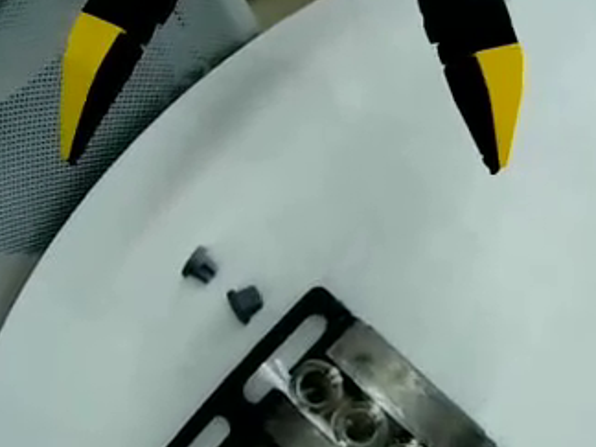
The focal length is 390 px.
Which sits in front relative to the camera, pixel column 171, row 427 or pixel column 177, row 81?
pixel column 171, row 427
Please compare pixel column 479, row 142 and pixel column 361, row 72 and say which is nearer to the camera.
pixel column 479, row 142
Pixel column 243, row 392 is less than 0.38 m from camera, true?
Yes
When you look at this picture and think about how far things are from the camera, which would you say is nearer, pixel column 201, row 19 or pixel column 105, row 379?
pixel column 105, row 379
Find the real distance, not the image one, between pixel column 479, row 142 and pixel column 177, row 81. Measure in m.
0.229
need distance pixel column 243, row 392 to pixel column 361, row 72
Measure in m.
0.206
